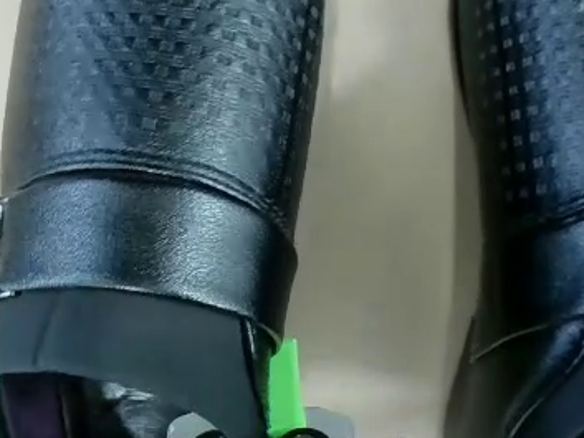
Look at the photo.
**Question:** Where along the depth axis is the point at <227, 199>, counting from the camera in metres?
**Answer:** Seen from the camera, the point at <227, 199> lies at a depth of 0.113 m.

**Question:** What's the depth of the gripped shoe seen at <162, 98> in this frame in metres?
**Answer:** The estimated depth of the gripped shoe seen at <162, 98> from the camera is 0.112 m.

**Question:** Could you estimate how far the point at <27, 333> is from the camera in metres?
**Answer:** From where the picture was taken, the point at <27, 333> is about 0.102 m away.

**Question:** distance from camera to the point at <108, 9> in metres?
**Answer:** The point at <108, 9> appears at a camera distance of 0.114 m.

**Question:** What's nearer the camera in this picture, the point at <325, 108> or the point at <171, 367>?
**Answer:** For the point at <325, 108> versus the point at <171, 367>, closer to the camera is the point at <171, 367>.

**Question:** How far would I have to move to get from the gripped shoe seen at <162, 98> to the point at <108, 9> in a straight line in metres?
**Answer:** distance from the gripped shoe seen at <162, 98> to the point at <108, 9> is roughly 0.023 m

